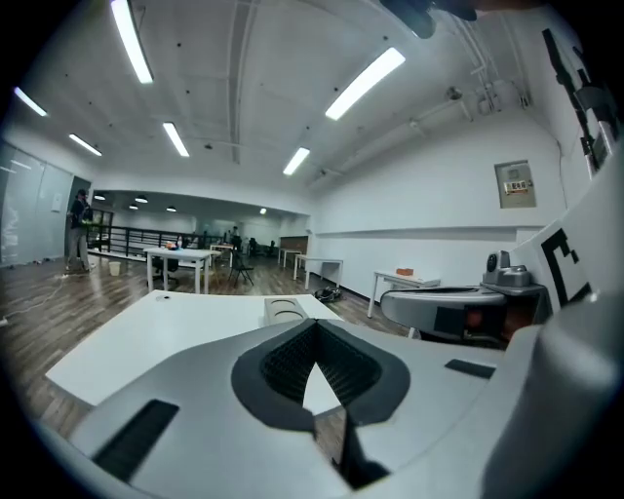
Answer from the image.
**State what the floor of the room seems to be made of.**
The floor seems to be made of wood or wood-look planks.

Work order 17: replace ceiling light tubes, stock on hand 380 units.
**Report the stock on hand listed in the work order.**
The work order lists 380 units on hand.

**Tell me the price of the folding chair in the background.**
Can't tell from the photo.

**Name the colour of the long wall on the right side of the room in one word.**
White

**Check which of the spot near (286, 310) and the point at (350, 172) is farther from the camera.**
The point at (350, 172)

